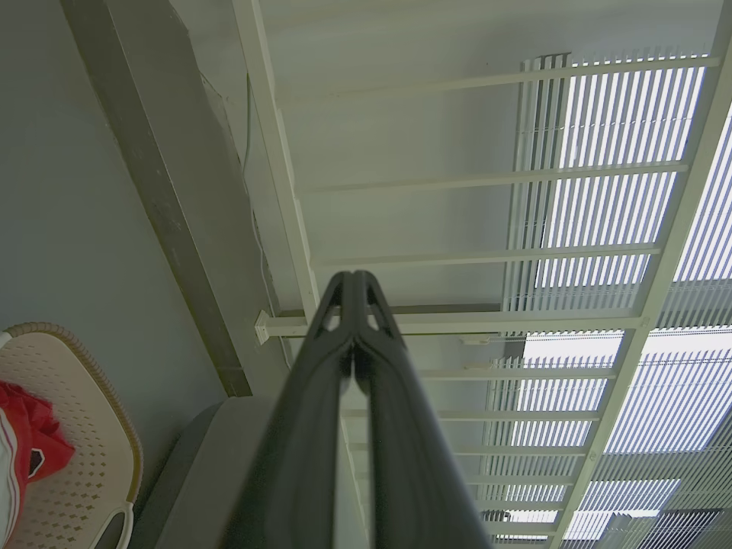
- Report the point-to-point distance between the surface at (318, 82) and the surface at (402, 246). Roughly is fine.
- about 20 inches
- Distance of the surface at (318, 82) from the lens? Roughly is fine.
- about 35 inches
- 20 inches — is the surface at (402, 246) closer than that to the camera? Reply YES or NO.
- NO
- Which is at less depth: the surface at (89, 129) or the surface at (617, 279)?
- the surface at (89, 129)
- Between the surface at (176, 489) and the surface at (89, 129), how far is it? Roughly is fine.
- about 24 inches
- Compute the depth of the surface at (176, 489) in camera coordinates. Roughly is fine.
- about 24 inches
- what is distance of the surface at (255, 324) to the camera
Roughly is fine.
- about 40 inches
